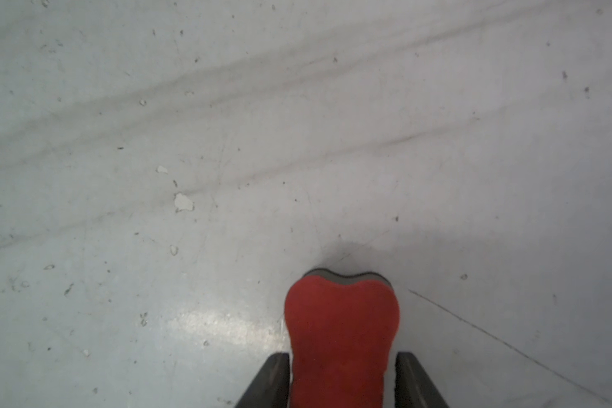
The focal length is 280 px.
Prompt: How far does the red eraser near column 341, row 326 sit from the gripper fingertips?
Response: 2.0 cm

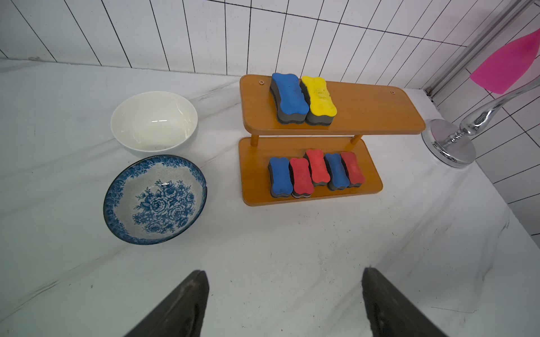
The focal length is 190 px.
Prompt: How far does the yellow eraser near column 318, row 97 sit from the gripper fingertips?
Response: 21.1 cm

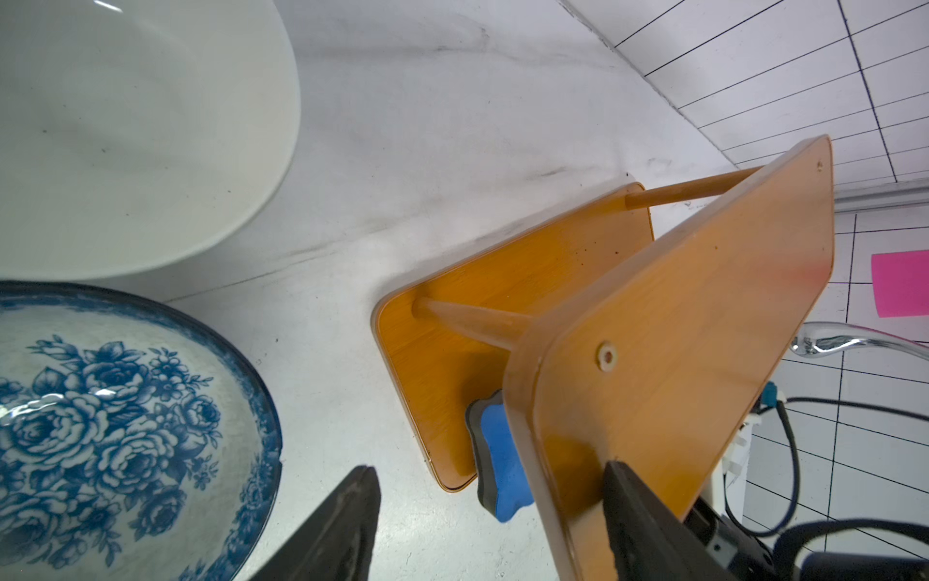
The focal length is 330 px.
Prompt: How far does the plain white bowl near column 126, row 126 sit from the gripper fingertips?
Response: 19.1 cm

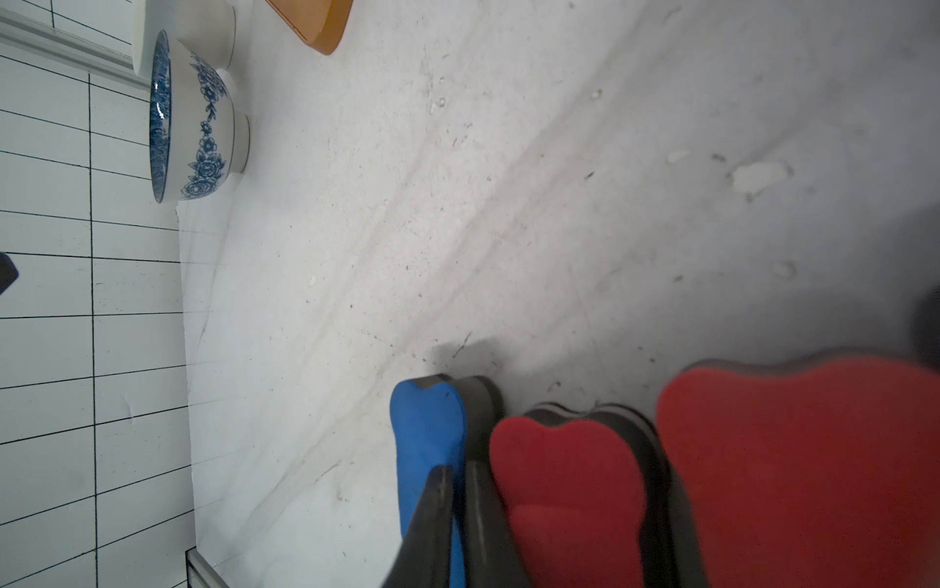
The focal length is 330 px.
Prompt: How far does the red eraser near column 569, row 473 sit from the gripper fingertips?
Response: 3.6 cm

